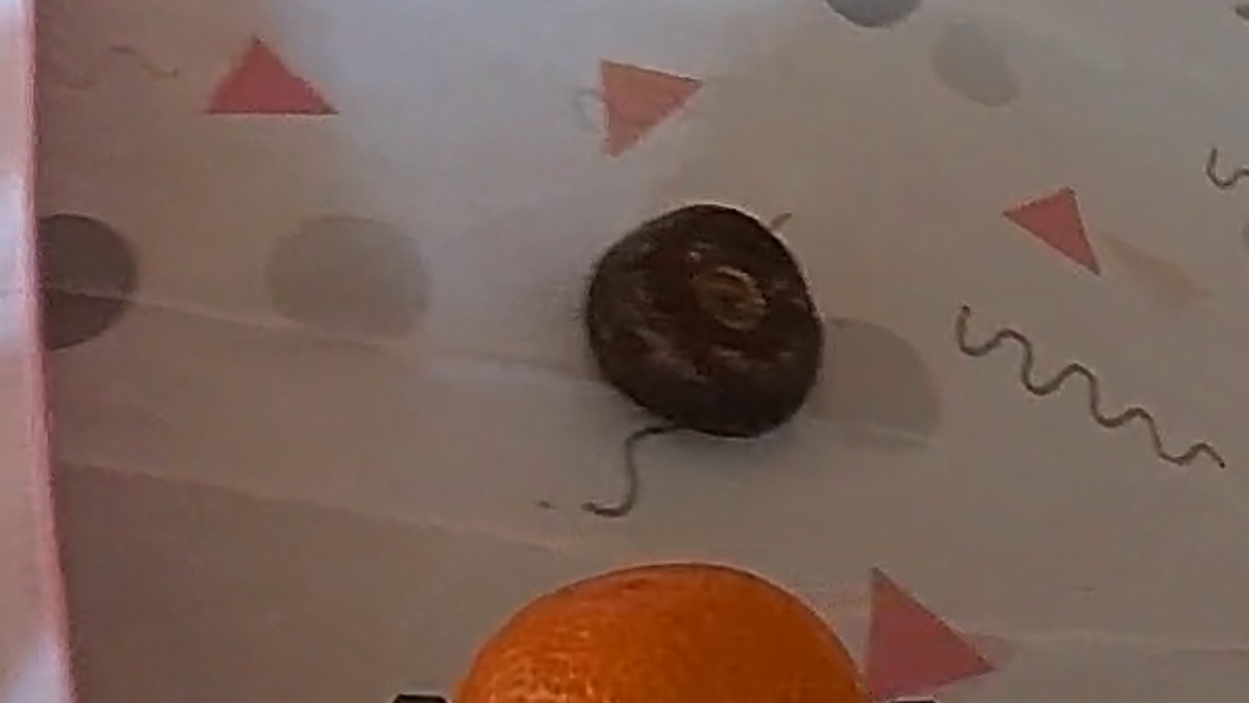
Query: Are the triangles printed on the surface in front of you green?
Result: No, the triangles are pink, not green.
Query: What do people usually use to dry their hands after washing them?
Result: A towel.
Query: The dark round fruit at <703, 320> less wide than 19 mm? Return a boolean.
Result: false
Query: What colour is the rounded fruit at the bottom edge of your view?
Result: The fruit at the bottom edge is orange.
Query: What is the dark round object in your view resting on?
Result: It is resting on a pale surface printed with triangles, dots and squiggly lines.
